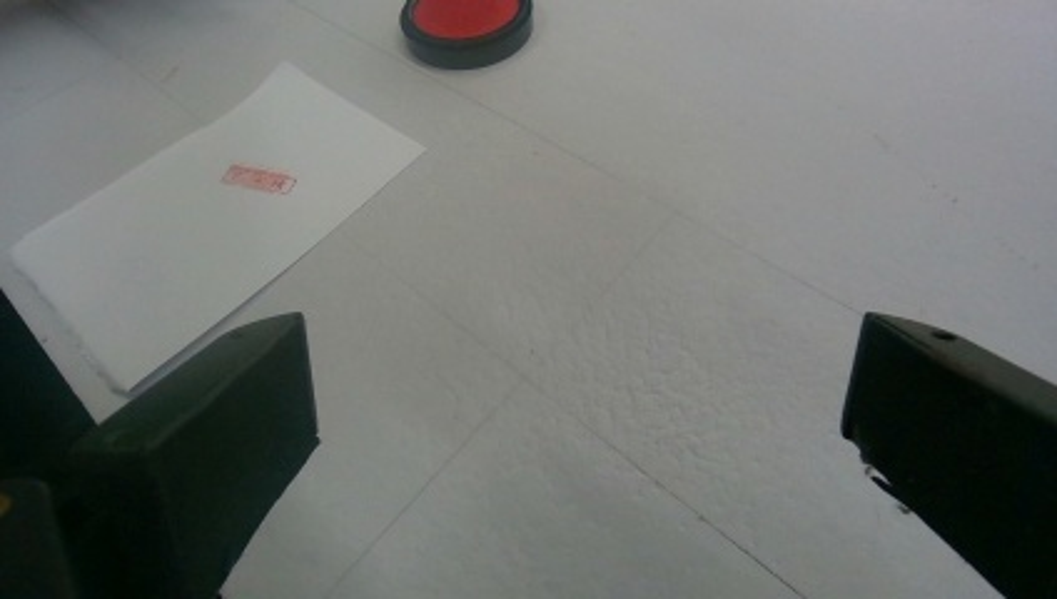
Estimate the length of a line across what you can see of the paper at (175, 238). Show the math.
Real size ≈ 14.8 cm
Opposite edges: (67, 321), (350, 105)
Size in the image = √((350 - 67)² + (321 - 105)²) = 356 px
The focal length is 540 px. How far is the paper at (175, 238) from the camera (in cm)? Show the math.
Depth = focal length · real size / size in the image = 540 · 14.8 / 356 = 22.4 cm
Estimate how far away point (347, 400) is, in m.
0.184
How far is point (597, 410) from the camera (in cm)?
17.6
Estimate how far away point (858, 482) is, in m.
0.159
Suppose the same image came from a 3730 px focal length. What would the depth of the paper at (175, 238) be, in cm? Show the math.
Depth = focal length · real size / size in the image = 3730 · 14.8 / 356 = 155.1 cm
